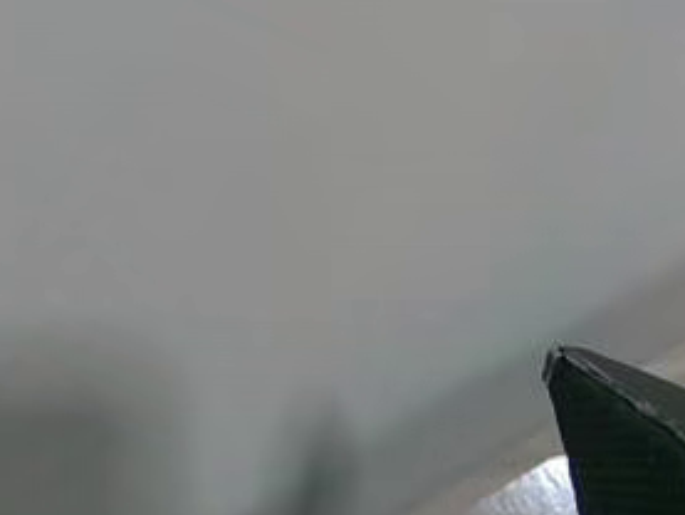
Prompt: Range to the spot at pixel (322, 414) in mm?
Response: About 217 mm

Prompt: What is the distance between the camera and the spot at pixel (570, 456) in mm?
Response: About 111 mm

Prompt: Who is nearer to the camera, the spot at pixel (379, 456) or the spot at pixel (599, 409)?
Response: The spot at pixel (599, 409)

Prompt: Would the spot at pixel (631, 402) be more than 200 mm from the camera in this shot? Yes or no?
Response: No

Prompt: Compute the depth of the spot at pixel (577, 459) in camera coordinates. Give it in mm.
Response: About 110 mm

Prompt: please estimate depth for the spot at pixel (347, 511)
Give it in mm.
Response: About 224 mm

